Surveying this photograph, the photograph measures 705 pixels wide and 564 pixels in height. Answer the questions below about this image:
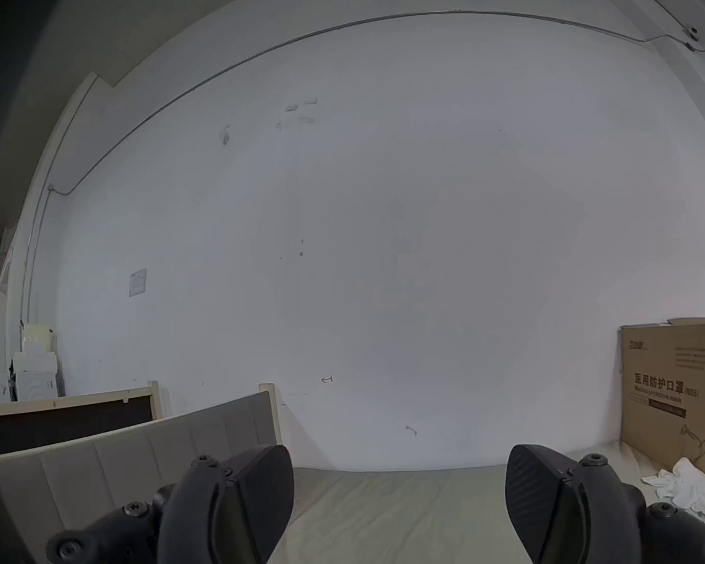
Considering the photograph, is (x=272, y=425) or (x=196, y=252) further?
(x=196, y=252)

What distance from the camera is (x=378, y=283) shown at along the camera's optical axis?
1136 mm

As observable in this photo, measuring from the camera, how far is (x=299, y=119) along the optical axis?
4.714 feet

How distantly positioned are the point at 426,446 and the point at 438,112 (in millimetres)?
1498

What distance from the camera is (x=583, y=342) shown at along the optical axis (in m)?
0.847

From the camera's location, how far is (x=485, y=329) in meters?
0.981

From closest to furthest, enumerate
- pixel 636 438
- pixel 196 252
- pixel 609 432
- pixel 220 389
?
pixel 636 438 → pixel 609 432 → pixel 220 389 → pixel 196 252

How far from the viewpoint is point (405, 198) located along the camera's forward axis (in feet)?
3.830

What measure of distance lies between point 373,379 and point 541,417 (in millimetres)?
693

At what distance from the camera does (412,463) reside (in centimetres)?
95.9

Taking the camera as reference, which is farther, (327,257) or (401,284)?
(327,257)

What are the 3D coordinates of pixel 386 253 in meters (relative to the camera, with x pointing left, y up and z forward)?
(-0.134, 0.115, 1.148)

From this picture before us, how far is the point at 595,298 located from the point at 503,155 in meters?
0.734

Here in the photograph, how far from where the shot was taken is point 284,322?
1.227 metres

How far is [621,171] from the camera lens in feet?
2.900

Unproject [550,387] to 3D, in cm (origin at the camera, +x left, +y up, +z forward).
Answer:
(-75.0, -39.0, 85.9)

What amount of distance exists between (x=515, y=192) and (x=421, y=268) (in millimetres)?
525

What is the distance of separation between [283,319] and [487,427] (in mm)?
959

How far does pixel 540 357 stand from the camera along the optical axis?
894 mm

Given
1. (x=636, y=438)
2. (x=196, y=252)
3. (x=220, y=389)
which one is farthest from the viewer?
(x=196, y=252)

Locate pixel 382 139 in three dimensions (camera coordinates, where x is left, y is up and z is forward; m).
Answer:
(-0.119, 0.678, 1.259)

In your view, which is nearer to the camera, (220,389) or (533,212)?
(533,212)

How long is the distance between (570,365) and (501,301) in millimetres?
386
